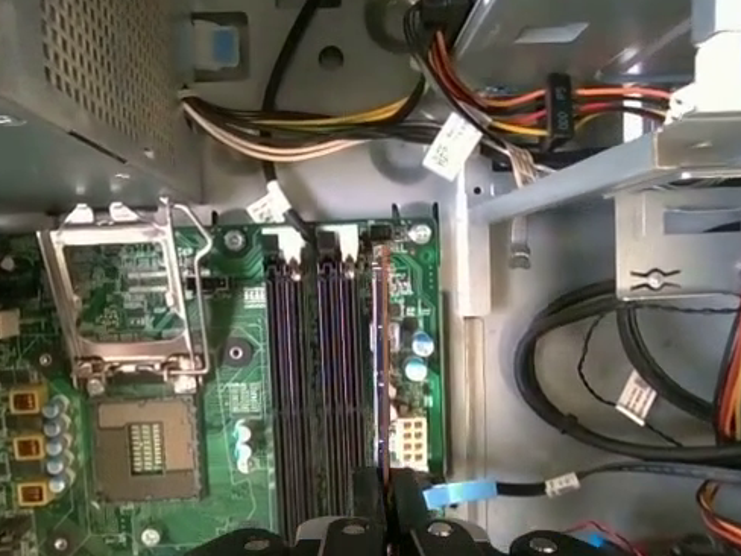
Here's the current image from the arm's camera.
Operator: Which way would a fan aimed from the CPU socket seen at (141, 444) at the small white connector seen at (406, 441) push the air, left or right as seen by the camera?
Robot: Right
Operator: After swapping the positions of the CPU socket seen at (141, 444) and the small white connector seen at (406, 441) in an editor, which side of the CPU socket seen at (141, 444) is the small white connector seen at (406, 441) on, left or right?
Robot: Left
